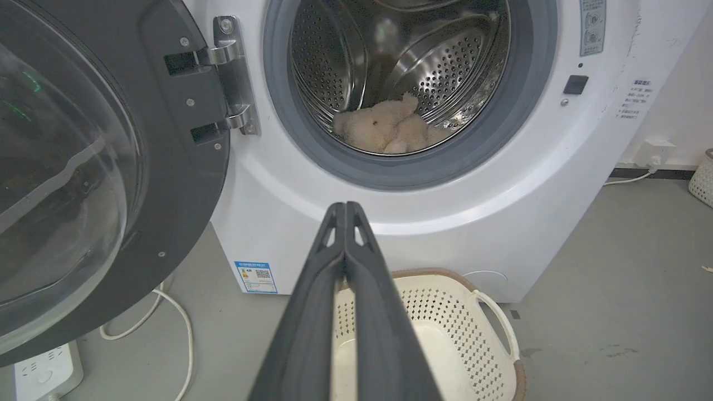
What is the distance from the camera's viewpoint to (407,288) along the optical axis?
527 mm

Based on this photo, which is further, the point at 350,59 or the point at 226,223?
the point at 350,59

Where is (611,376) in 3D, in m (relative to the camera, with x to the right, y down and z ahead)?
(0.512, 0.332, 0.518)

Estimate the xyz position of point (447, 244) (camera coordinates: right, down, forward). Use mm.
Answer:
(160, 57, 484)

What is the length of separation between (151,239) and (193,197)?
69 mm

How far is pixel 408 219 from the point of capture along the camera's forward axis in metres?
0.472

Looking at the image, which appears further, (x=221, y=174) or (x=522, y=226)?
(x=522, y=226)

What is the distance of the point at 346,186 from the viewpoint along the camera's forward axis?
0.441 m

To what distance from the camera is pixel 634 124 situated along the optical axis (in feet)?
1.104

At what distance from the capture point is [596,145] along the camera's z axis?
35.7cm

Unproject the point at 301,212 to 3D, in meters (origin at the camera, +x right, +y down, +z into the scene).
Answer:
(-0.093, 0.000, 0.453)

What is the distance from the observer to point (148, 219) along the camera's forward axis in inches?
12.28

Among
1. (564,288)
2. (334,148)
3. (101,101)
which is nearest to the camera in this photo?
(101,101)

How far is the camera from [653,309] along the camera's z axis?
24.41 inches

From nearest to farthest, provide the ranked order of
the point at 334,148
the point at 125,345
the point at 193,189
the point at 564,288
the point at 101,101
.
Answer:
the point at 101,101, the point at 193,189, the point at 334,148, the point at 125,345, the point at 564,288

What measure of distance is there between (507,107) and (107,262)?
1.617 ft

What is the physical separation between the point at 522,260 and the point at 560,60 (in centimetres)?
33.9

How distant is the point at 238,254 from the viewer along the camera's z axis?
1.730 feet

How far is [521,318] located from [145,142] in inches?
29.78

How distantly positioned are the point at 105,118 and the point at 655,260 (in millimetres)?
1198

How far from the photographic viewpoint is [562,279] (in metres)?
0.691

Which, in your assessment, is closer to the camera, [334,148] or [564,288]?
[334,148]

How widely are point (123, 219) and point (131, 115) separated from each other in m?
0.103
